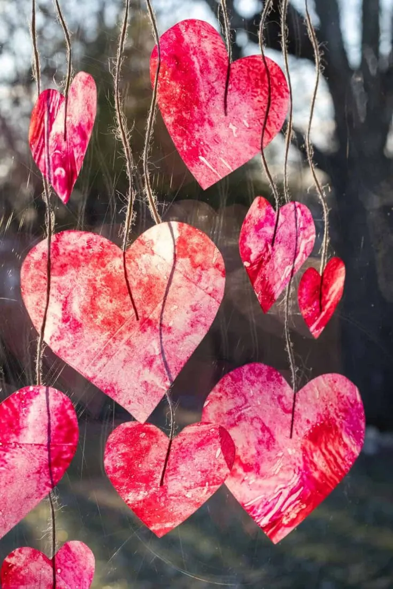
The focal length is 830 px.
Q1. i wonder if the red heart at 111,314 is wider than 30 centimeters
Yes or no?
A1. No.

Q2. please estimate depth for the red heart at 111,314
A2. Its depth is about 45.0 centimeters.

